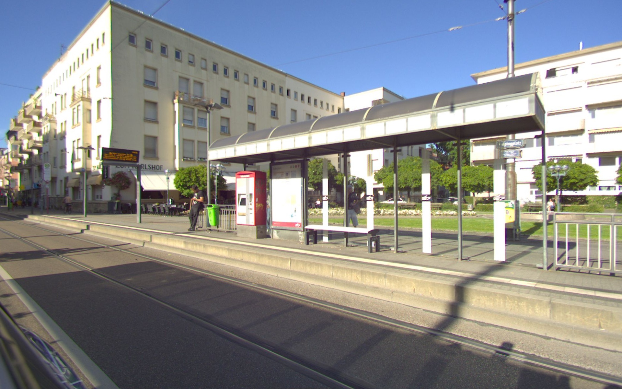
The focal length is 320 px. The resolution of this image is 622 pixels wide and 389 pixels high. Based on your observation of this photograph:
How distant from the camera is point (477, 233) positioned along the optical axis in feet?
40.9

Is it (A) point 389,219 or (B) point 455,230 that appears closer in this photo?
(B) point 455,230

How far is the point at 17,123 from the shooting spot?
205ft

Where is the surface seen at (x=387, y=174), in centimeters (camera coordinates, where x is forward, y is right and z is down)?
(3710, 940, -209)

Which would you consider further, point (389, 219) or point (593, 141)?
point (593, 141)

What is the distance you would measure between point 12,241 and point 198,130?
79.7ft

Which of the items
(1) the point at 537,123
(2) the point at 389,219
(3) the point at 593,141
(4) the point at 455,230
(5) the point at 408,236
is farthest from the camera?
(3) the point at 593,141

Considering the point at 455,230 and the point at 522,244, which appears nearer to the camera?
the point at 522,244

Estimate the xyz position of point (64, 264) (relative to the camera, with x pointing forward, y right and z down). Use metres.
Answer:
(7.35, -5.50, 1.57)

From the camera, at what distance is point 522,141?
32.5 feet

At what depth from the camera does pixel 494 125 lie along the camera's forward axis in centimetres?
579

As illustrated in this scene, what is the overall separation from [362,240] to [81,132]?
110ft

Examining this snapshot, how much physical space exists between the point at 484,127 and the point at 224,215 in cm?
814

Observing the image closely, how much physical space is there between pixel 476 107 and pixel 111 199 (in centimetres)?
3112

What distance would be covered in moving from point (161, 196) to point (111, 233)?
28207 millimetres

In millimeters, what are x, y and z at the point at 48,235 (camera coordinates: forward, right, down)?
(13505, -10764, 1714)

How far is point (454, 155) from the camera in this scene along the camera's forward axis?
7113cm

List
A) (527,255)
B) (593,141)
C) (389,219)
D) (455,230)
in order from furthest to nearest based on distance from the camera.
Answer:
(593,141), (389,219), (455,230), (527,255)

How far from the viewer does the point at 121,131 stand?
1159 inches

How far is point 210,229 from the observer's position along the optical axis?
1195 cm

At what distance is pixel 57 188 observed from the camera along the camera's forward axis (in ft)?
135

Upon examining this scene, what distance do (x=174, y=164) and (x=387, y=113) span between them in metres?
31.2

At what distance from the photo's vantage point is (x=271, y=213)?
11.1 m
